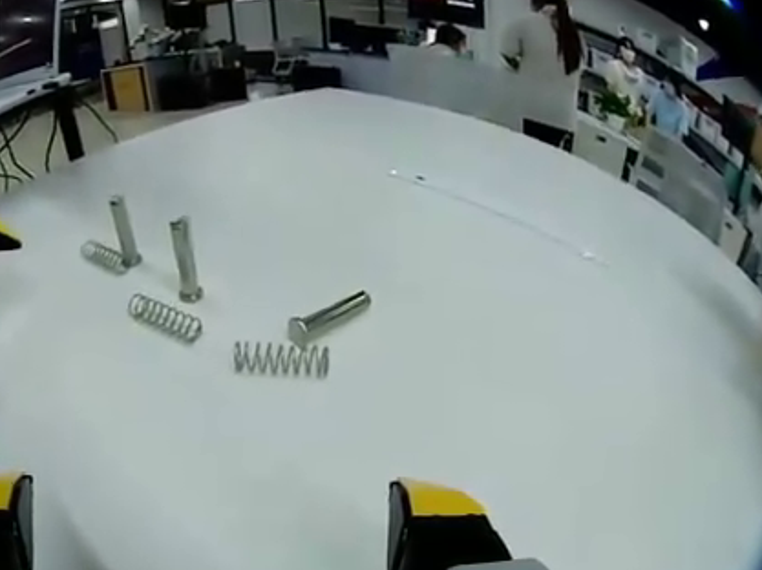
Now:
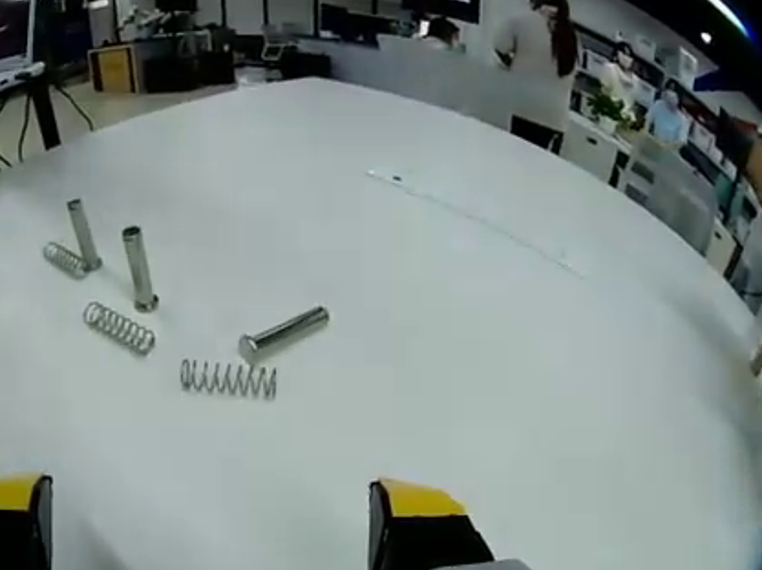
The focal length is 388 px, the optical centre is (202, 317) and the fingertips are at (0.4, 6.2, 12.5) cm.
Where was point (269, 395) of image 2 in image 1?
[322, 374]
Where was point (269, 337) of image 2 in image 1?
[317, 318]
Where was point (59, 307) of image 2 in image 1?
[100, 302]
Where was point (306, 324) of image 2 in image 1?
[350, 306]
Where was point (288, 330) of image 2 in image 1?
[334, 312]
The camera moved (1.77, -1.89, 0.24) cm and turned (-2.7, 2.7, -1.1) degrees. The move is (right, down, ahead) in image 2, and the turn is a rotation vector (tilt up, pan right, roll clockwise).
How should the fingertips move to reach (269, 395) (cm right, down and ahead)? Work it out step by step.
Same point in image 1: (322, 374)
Lens distortion: small
Without the rotation = (322, 374) rotated by (2.7, -2.7, 1.1) degrees = (301, 357)
Disparity in y = 357 - 395 = -38 px
Pixels from centre = 357 - 317 = 40 px
Depth = (focal length * move down - pixels from centre * move ahead) / disparity = (388 * (-1.89) - 40 * 0.24) / (-38) = (-733.32 - 9.6) / (-38) = -742.92 / (-38) = 19.6 cm
Right of the camera ~ 3.5 cm
Down from the camera ~ 4.1 cm
Offset = (right, down, depth) - fingertips = (3.5, 4.1, 19.6) - (0.4, 6.2, 12.5) = (3.1, -2.1, 7.1) cm
Is that point where the fingertips would close? no
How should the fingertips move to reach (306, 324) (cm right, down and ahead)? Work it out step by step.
Same point in image 1: (350, 306)
Lens distortion: small
Without the rotation = (350, 306) rotated by (2.7, -2.7, 1.1) degrees = (330, 291)
Disparity in y = 291 - 324 = -33 px
Pixels from centre = 291 - 317 = -26 px
Depth = (focal length * move down - pixels from centre * move ahead) / disparity = (388 * (-1.89) - (-26) * 0.24) / (-33) = (-733.32 - (-6.24)) / (-33) = -727.08 / (-33) = 22.0 cm
Right of the camera = (x - centre x) * depth / focal length = (306 - 202) * 22.0 / 388 = 5.9 cm
Down from the camera = (y - centre y) * depth / focal length = (324 - 317) * 22.0 / 388 = 0.4 cm
Offset = (right, down, depth) - fingertips = (5.9, 0.4, 22.0) - (0.4, 6.2, 12.5) = (5.5, -5.8, 9.5) cm
Is that point where the fingertips would close? no
